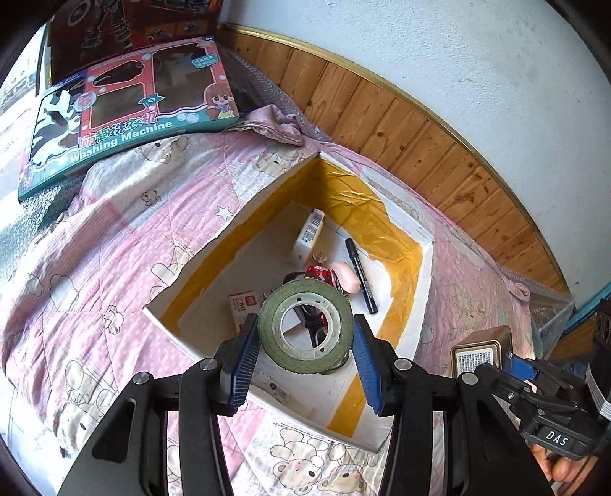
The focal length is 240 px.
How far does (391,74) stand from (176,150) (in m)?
0.488

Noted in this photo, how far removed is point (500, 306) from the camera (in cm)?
54.6

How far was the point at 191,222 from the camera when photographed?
32.3 cm

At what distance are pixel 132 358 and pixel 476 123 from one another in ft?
2.565

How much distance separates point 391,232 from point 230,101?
400 mm

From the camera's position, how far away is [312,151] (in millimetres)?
528

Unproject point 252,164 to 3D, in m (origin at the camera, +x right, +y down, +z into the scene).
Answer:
(-0.105, -0.188, 0.434)

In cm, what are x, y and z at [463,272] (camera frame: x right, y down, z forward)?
(42.8, 3.9, 53.1)

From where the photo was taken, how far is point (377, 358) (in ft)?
0.264

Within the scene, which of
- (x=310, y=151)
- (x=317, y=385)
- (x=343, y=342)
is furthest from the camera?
(x=310, y=151)

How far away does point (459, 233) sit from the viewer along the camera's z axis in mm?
603

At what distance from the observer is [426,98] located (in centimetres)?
40.0

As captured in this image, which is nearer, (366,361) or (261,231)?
(366,361)

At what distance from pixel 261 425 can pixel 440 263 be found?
505 millimetres

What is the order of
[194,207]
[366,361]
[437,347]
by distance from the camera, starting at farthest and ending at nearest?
[437,347] → [194,207] → [366,361]

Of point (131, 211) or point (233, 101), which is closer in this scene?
point (131, 211)

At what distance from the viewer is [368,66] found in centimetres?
39.1

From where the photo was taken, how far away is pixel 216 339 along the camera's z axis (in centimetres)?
25.7

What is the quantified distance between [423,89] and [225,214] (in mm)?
514

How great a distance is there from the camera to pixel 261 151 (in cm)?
46.0

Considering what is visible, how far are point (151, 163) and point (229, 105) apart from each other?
0.643ft

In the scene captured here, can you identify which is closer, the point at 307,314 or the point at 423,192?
the point at 307,314

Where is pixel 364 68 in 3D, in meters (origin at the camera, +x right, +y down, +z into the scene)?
(0.138, -0.443, 0.398)
